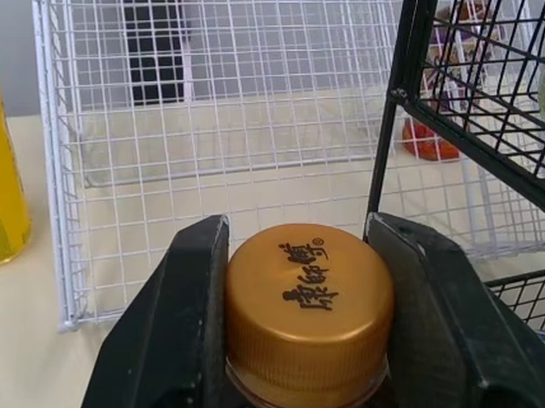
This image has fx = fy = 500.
| point <432, 310> depth estimate | 6.9 cm. |
| far object point <336, 231> vs point <296, 121> | Point <296, 121>. |
| camera range to point <78, 353> | 25.8 cm. |
| true distance point <336, 231> to point <432, 310> | 2.9 cm. |
| point <196, 122> to point <49, 398> straight line | 30.8 cm. |
